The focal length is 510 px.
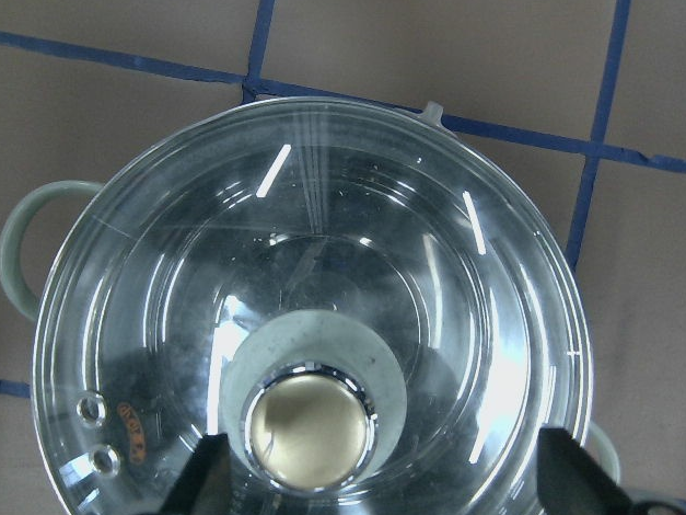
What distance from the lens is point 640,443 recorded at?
364 millimetres

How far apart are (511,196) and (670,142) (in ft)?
0.715

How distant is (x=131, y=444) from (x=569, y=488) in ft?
0.590

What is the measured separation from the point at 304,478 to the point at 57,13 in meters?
0.350

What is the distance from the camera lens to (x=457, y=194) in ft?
0.719

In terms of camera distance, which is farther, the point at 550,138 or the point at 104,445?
the point at 550,138

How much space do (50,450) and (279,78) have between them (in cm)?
25.6

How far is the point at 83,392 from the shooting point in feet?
0.707

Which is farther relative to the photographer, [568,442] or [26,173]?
[26,173]

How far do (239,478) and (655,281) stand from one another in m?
0.309

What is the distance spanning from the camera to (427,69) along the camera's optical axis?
0.347 metres

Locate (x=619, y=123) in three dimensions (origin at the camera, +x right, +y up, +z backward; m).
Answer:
(0.191, 0.092, -0.350)

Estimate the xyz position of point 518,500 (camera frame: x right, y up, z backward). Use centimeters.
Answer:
(7.9, -10.9, -22.8)

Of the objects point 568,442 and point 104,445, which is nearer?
point 568,442

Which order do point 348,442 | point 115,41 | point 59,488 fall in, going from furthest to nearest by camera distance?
point 115,41, point 59,488, point 348,442

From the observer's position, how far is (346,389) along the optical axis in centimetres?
15.5

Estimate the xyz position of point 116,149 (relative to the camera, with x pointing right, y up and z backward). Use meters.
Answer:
(-0.155, 0.074, -0.348)

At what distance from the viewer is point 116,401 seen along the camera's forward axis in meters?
0.222

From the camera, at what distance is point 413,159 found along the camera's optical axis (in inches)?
8.54

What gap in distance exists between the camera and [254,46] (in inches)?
13.58

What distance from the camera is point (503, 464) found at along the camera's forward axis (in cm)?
23.2

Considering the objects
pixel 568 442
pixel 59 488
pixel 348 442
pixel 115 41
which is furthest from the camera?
pixel 115 41

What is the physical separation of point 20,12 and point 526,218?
35.6cm
